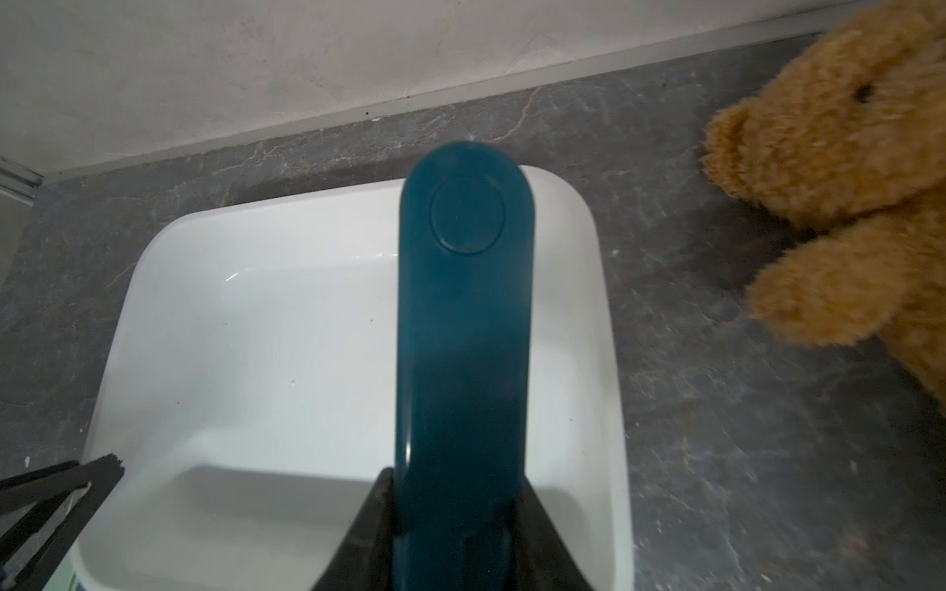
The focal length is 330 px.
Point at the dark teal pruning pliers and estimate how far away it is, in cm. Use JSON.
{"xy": [462, 306], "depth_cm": 7.3}
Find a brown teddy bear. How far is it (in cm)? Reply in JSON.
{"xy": [845, 179], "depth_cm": 17.7}
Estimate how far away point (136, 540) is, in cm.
23.3
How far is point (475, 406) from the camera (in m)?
0.07
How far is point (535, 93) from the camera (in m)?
0.31
